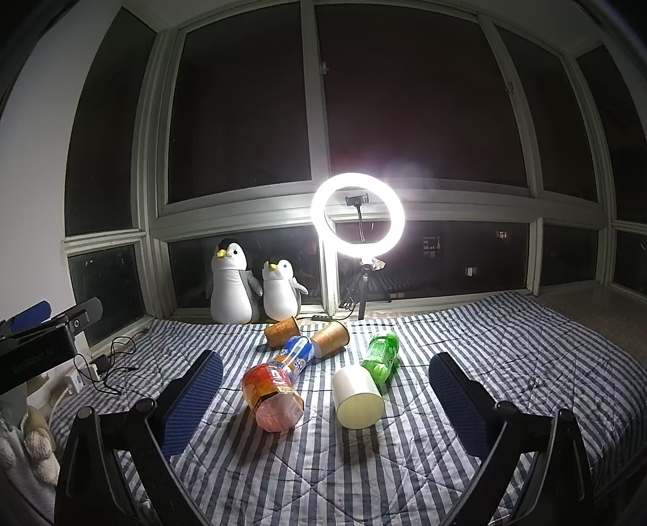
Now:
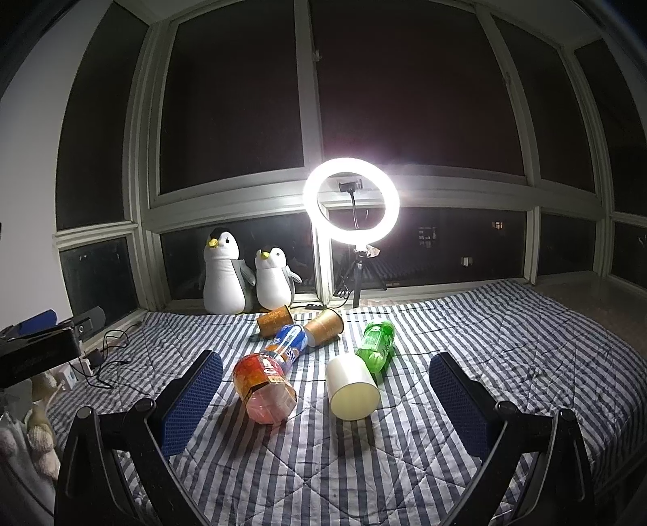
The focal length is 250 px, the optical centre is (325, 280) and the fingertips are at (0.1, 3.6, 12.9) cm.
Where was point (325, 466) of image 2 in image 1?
[331, 472]
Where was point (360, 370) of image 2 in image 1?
[366, 380]
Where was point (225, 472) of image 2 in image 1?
[234, 477]
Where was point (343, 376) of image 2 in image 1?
[348, 387]
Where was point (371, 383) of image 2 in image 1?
[376, 393]
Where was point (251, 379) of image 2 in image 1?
[260, 389]
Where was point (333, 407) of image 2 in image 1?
[339, 416]
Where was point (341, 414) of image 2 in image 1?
[347, 423]
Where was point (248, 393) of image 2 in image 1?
[258, 402]
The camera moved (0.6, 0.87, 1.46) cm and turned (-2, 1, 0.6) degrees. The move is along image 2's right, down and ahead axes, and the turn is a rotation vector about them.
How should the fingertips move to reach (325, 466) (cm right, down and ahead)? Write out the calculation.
Same point in image 1: (331, 472)
Lens distortion: too large to triangulate
Depth ~ 25.2 cm
Right of the camera ~ 0.0 cm
Down from the camera ~ 23.4 cm
From the fingertips = (right, down, depth) - fingertips = (0.0, 23.4, 25.2) - (0.1, 3.6, 12.9) = (-0.1, 19.8, 12.3) cm
Would closing now pinch that exact spot? no
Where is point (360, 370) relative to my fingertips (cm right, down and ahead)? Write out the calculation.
Same point in image 1: (366, 380)
Lens distortion: small
Without the rotation = (366, 380) rotated by (2, -1, -0.6) degrees = (362, 369)
Shift in x = 362 - 360 = 2 px, too small to triangulate
Depth ~ 35.4 cm
Right of the camera ~ 5.3 cm
Down from the camera ~ 13.4 cm
From the fingertips = (right, down, depth) - fingertips = (5.3, 13.4, 35.4) - (0.1, 3.6, 12.9) = (5.2, 9.8, 22.5) cm
Would closing now pinch that exact spot? no
